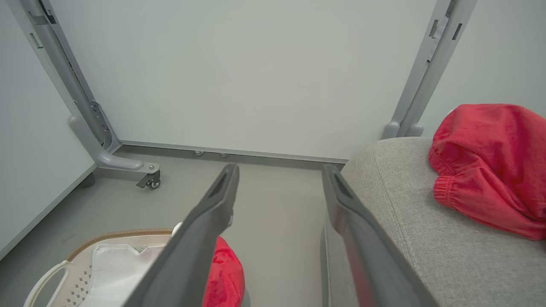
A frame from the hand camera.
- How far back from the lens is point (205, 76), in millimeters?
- 596 mm
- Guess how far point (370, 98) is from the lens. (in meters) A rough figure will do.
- 0.59 m
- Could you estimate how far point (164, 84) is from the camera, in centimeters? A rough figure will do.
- 63 cm
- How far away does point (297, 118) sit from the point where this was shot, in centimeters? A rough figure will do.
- 65 cm
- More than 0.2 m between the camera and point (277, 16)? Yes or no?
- yes
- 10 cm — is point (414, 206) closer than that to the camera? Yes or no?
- no
